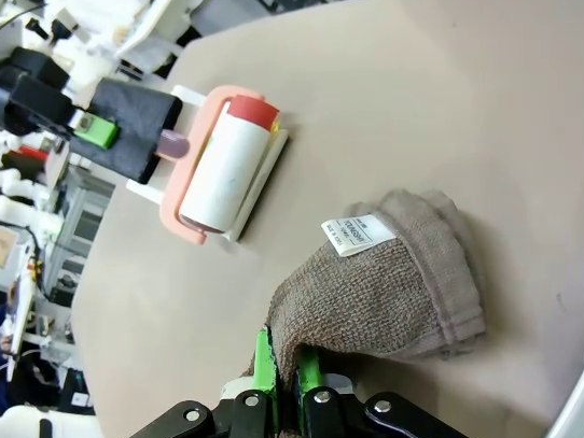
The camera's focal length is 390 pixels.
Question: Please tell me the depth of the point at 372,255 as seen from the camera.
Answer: approximately 13.0 cm

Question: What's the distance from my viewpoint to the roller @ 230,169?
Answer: approximately 30.7 cm

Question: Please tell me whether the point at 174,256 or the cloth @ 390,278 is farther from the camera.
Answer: the point at 174,256

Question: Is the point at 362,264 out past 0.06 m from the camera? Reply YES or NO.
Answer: YES

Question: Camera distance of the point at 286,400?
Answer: approximately 11.7 cm

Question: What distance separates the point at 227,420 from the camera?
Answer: approximately 9.5 cm

